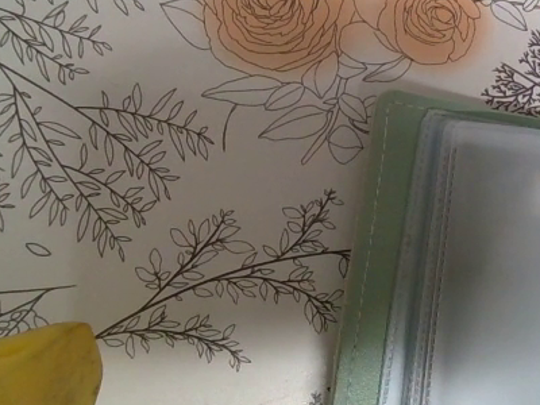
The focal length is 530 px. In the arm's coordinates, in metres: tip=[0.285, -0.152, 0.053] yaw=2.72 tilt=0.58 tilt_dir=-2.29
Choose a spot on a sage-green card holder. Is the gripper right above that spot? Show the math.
Sage-green card holder: at (510, 231)
Going straight down, the gripper lands at: (328, 302)
Gap right in the image ≈ 0.049 m
Gap up in the image ≈ 0.017 m
Image right, in the arm's axes = (cos(yaw), sin(yaw)) = (cos(2.72), sin(2.72)) = (-0.912, 0.409)
Image up, in the arm's axes = (-sin(yaw), cos(yaw)) = (-0.409, -0.912)
Move = gap right × image right + gap up × image up = 0.049 × (-0.912, 0.409) + 0.017 × (-0.409, -0.912) = (-0.052, 0.005) m
New position = tip + move = (0.285, -0.152) + (-0.052, 0.005) = (0.233, -0.147) m
Distance to move = √((-0.052)² + 0.005²) = 0.052 m
Lined up (within 0.02 m)? 0.052 ≥ 0.02, so no
